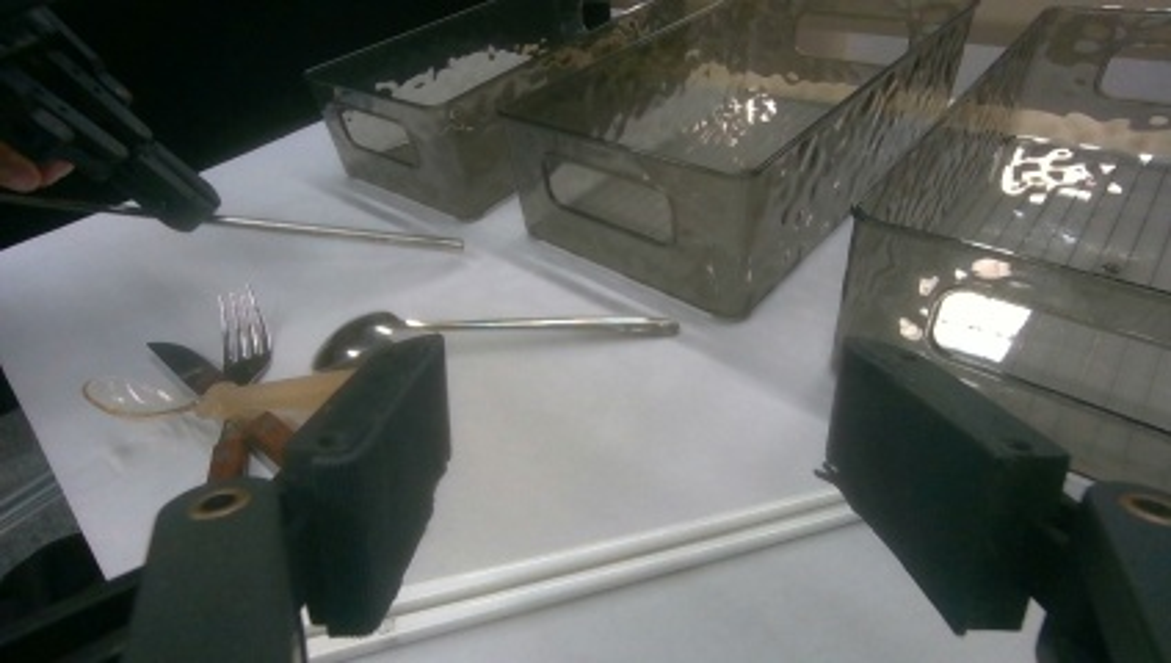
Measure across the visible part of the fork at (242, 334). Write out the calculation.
Real span ~ 2.4 cm
Edges: (221, 336), (265, 332)
Span in the image = sqrt((265 - 221)**2 + (336 - 332)**2) = 44 px
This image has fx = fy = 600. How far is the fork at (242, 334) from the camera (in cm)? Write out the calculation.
Distance = focal length * real span / span in the image = 600 * 2.4 / 44 = 32.7 cm
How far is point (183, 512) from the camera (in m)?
0.063
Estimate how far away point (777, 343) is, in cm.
27.0
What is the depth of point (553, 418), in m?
0.253
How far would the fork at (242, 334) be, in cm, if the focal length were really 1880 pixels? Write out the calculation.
Distance = focal length * real span / span in the image = 1880 * 2.4 / 44 = 102.5 cm
